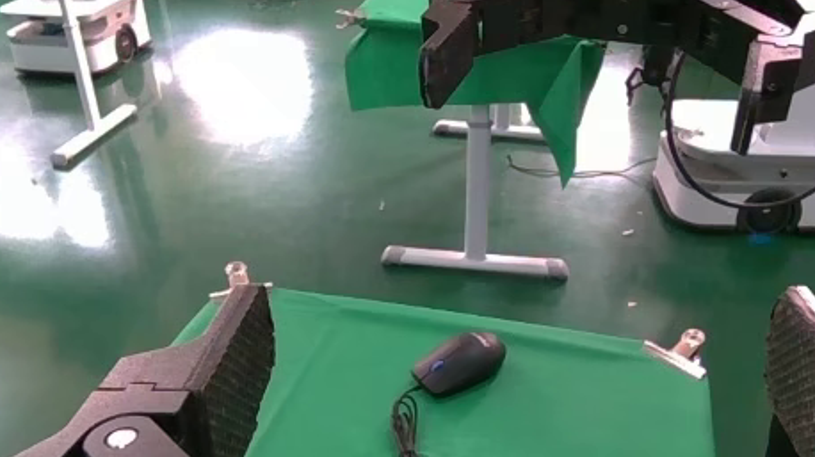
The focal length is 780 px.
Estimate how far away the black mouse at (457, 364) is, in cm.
84.1
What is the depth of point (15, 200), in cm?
245.6
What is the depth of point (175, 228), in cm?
235.6
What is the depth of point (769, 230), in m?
2.469
